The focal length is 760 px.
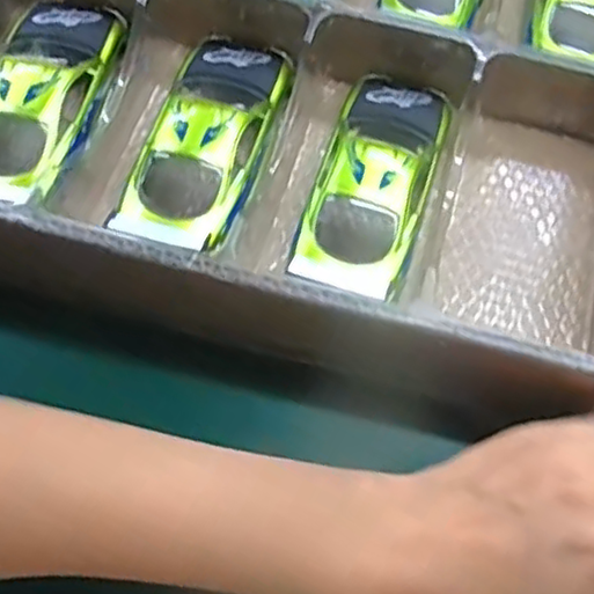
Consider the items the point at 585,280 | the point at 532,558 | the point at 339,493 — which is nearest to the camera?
the point at 532,558

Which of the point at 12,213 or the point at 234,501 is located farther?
the point at 12,213

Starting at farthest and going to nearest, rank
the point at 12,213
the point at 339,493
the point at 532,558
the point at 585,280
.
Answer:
the point at 585,280
the point at 12,213
the point at 339,493
the point at 532,558

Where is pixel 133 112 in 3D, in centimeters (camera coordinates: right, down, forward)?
(-8.1, -9.1, 38.4)

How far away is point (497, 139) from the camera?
37.8 centimetres

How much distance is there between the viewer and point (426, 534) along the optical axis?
0.26 meters

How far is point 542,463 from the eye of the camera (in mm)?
260

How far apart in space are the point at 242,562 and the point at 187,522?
23mm

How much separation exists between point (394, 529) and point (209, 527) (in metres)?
0.06

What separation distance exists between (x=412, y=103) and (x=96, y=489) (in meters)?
0.22

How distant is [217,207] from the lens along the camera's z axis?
13.12 inches

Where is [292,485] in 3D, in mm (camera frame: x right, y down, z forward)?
(-1, 65, 266)

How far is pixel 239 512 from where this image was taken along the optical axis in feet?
0.86

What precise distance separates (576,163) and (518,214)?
0.05 meters

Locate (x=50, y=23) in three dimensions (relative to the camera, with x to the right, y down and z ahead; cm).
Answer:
(-12.0, -13.4, 38.1)

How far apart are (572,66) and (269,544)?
0.25m

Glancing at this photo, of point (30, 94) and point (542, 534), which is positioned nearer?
point (542, 534)

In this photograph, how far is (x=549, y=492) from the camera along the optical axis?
0.819 feet

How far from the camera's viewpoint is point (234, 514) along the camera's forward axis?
26.3 cm

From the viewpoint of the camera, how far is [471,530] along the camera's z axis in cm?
25.2

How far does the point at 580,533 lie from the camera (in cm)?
23.8

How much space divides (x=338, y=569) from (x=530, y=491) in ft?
0.23

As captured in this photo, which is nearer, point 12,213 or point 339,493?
point 339,493
